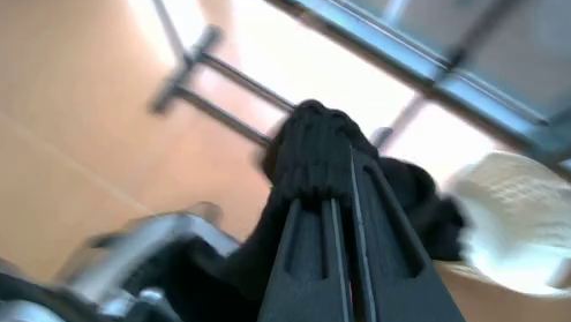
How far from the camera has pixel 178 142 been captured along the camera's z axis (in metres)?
1.371

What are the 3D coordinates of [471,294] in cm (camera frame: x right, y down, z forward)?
(66.1, 47.6, 126.3)

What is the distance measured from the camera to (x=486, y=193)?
48.09 inches

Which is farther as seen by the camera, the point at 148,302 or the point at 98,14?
the point at 98,14

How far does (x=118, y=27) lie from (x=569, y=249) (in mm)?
1702

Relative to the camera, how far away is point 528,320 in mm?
1248

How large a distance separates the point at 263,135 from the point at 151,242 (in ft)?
1.771

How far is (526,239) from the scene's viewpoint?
46.10 inches

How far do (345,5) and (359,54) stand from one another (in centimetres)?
19.6

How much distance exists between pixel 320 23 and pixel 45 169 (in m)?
1.122

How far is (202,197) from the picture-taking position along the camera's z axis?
1324mm

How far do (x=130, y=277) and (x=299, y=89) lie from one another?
0.852 meters

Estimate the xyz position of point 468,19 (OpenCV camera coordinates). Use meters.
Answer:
(0.571, -0.441, 1.141)

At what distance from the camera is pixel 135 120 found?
138.4cm

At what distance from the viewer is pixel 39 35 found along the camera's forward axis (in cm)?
145.0

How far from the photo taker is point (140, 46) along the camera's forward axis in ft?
4.777

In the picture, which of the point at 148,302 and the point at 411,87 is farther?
the point at 411,87

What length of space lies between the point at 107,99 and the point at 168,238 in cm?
64.8

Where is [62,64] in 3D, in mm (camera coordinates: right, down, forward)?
(-809, -352, 1426)

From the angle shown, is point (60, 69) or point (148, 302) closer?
point (148, 302)

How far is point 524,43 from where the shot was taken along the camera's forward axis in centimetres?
109.4
